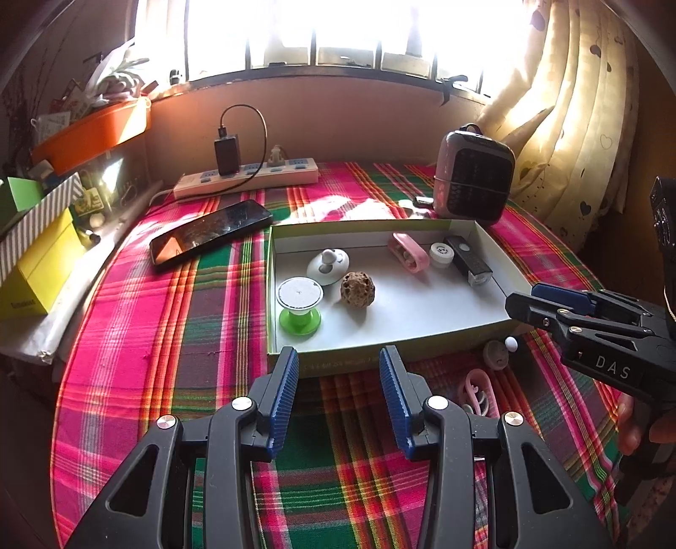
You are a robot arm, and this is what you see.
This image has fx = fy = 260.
Say the depth of the point at x=517, y=210.
[a] 0.767 m
[b] 2.434 m
[c] 1.367 m
[d] 0.431 m

d

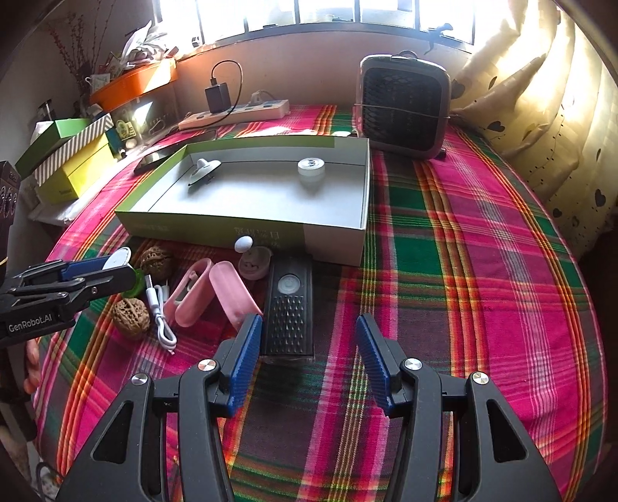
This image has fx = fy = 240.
Say the depth of the point at x=209, y=278.
[a] 0.139 m
[b] 0.216 m

a

